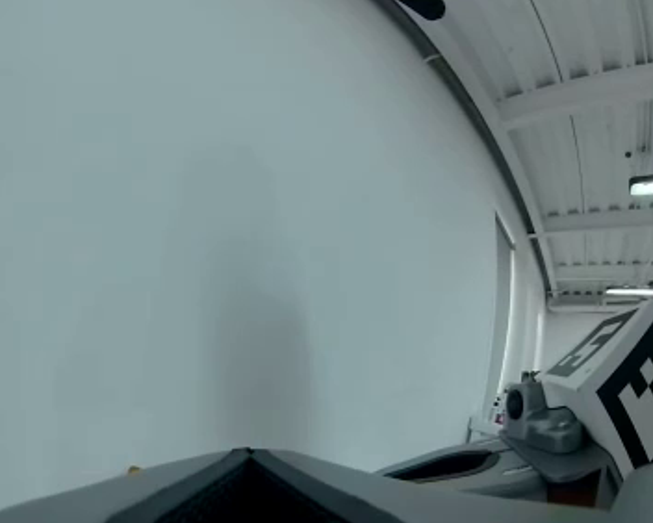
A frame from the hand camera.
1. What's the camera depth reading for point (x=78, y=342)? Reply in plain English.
Point (x=78, y=342) sits 0.292 meters from the camera.
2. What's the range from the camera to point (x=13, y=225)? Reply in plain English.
From where the picture was taken, point (x=13, y=225) is about 0.250 meters away.
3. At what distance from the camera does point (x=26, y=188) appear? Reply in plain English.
The distance from the camera to point (x=26, y=188) is 0.269 meters.
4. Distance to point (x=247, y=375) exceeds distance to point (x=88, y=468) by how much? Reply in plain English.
Point (x=247, y=375) is more remote from the camera than point (x=88, y=468) by 0.244 meters.
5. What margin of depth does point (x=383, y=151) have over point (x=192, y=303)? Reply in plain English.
Relative to the camera, point (x=383, y=151) is deeper than point (x=192, y=303) by 0.541 meters.
